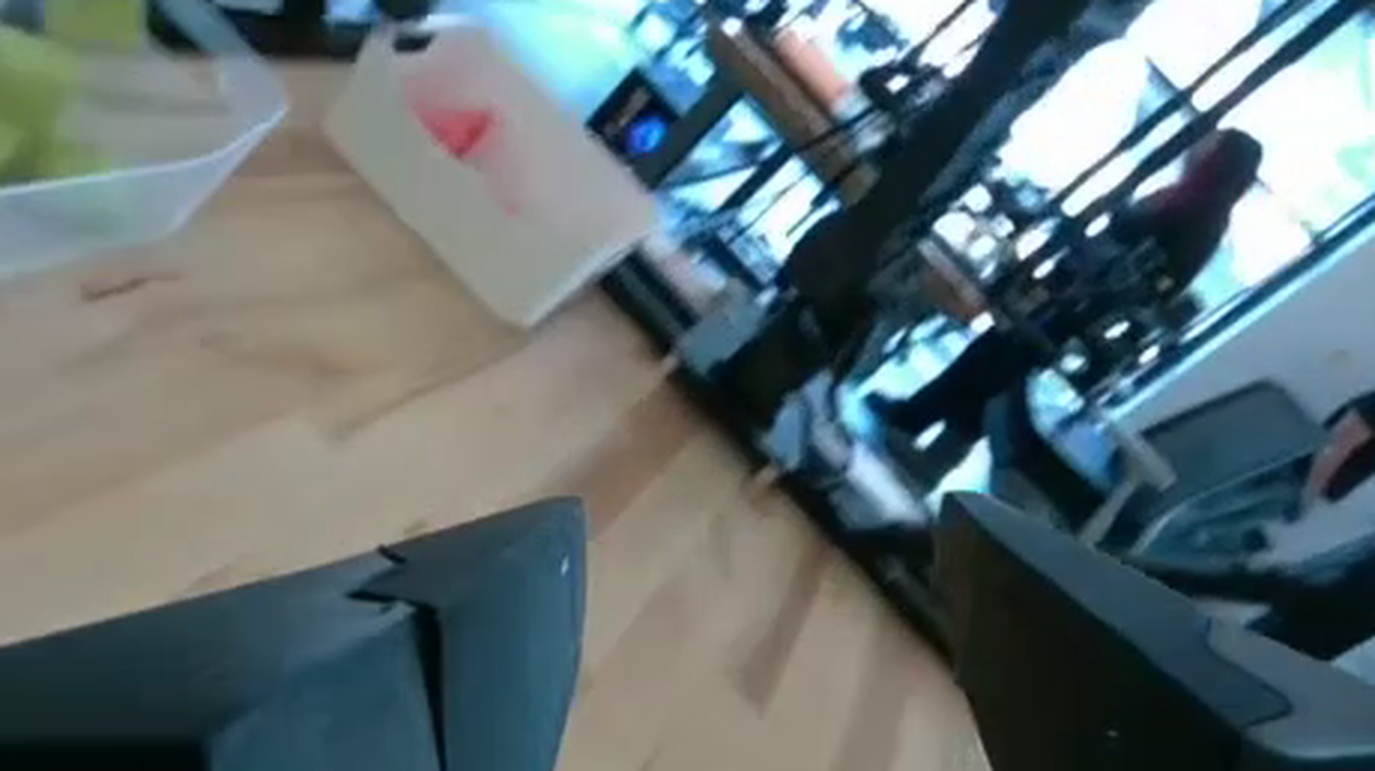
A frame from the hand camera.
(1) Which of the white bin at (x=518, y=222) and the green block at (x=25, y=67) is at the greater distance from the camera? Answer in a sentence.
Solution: Between the white bin at (x=518, y=222) and the green block at (x=25, y=67), the greater distance from the camera belongs to the white bin.
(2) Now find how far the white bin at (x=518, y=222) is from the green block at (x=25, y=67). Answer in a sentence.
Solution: The distance of the green block at (x=25, y=67) from the white bin at (x=518, y=222) is about 25 cm.
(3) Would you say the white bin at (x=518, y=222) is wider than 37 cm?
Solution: No
